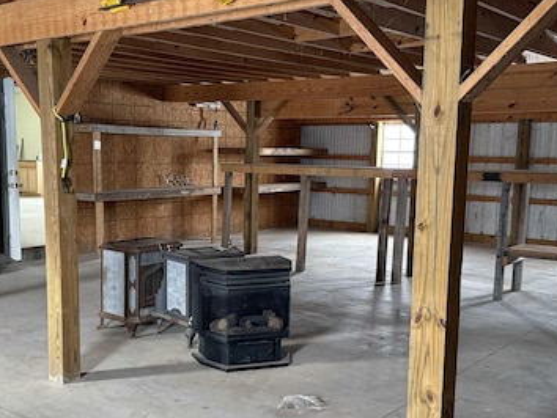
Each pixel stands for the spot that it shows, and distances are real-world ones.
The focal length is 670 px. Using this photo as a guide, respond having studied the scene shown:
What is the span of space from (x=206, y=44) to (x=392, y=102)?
351 centimetres

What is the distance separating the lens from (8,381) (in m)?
3.91

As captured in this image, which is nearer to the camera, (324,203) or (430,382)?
(430,382)

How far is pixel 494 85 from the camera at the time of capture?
6646 millimetres

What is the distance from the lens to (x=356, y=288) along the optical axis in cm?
711

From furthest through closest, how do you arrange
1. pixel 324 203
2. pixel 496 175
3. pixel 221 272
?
pixel 324 203
pixel 496 175
pixel 221 272

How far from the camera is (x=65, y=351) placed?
153 inches

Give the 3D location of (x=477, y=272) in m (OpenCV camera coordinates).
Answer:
(2.42, 0.79, 8.40)

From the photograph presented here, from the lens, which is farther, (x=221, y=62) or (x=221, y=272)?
(x=221, y=62)

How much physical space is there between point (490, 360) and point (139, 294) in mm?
2553

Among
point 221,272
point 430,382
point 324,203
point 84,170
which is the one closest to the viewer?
point 430,382

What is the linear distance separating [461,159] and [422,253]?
37 centimetres

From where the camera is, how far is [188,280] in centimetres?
479

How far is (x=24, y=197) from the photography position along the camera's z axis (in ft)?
50.6

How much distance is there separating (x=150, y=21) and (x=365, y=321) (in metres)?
3.31

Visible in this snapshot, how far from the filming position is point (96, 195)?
320 inches

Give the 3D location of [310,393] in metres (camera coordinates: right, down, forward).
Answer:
(0.19, 1.09, 3.93)

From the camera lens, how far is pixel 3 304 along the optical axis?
19.3ft

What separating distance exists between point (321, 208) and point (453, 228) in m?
10.9

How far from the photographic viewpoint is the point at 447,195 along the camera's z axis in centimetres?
248

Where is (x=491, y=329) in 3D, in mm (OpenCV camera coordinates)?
(1725, 985, 5570)

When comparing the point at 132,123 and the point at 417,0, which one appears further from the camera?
the point at 132,123

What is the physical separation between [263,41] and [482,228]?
7.24 m
